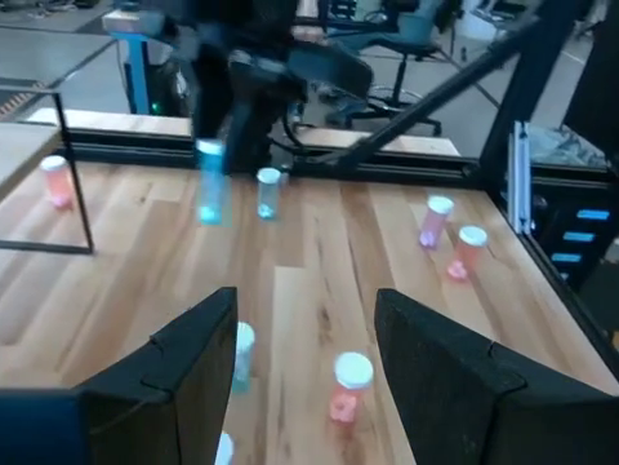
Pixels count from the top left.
If pixels are streamed from the bottom row upward, does the white cap at (352, 367) arrive after the pink bottle at (441, 206)?
A: no B: yes
A
If you set aside whichever of the pink bottle at (441, 206) and the white cap at (352, 367) is farther from the camera, is the pink bottle at (441, 206) what remains?
A: yes B: no
B
Is it true that the pink bottle at (441, 206) is closer to the camera than the white cap at (352, 367)?
A: no B: yes
A
If a crop mistakenly cut the pink bottle at (441, 206) out of the photo, which half was kept, right or left?
A: right B: left
B
